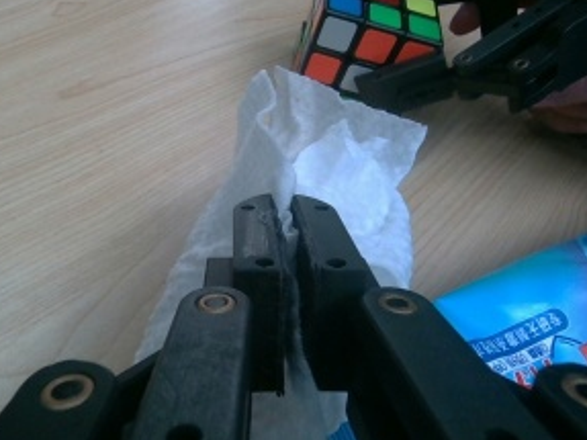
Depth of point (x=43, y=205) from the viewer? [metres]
It's 0.171 metres away.
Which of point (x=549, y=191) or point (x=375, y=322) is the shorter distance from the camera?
Point (x=375, y=322) is closer.
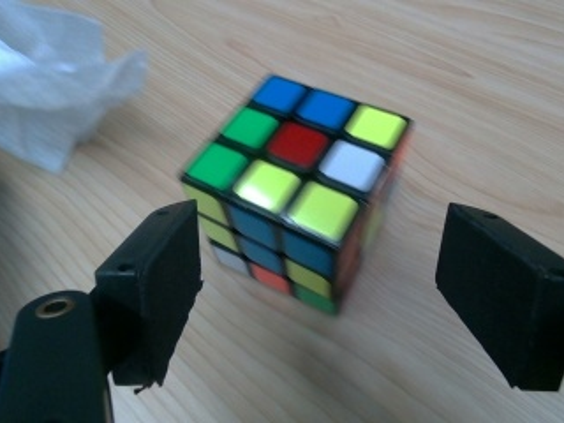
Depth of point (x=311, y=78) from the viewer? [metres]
It's 0.228 metres away.
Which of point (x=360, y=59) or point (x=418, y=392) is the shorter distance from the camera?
Point (x=418, y=392) is closer.
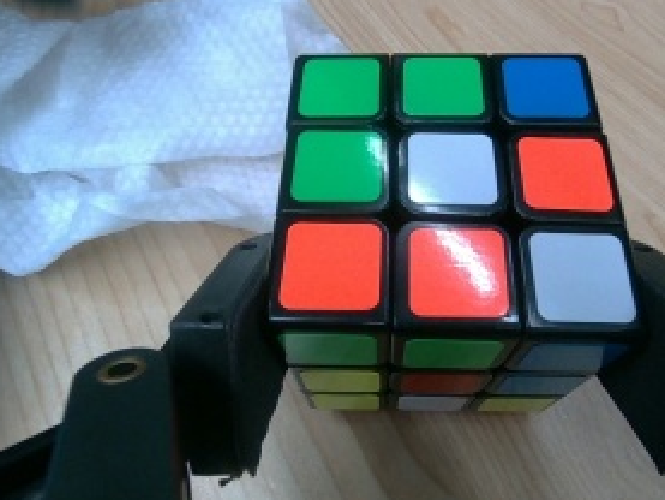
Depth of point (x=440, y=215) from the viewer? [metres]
It's 0.071 metres away.
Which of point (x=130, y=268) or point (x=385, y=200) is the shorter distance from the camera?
Point (x=385, y=200) is closer.
